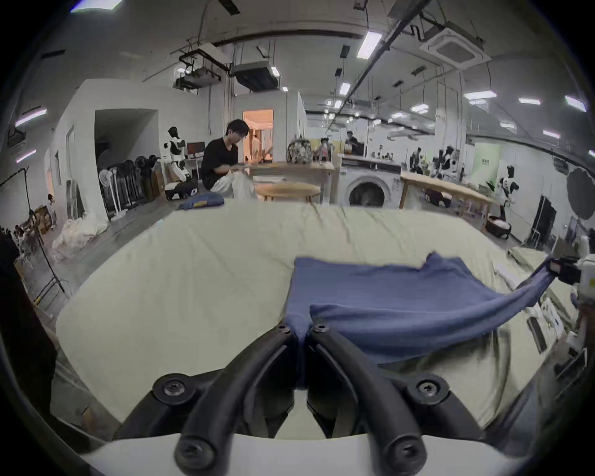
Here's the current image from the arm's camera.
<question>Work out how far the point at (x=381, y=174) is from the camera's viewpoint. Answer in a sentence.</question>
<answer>Measured from the camera, the point at (x=381, y=174) is 140.1 cm away.</answer>
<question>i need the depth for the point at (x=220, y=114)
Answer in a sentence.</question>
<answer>The point at (x=220, y=114) appears at a camera distance of 453.4 cm.</answer>
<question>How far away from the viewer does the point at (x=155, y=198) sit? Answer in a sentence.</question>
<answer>From the viewpoint of this photo, the point at (x=155, y=198) is 336.8 cm away.</answer>
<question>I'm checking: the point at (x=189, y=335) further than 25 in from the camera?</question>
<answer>Nope</answer>
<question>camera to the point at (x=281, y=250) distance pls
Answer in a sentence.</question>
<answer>Seen from the camera, the point at (x=281, y=250) lies at a depth of 56.3 cm.</answer>
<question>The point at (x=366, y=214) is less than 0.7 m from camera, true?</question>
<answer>Nope</answer>
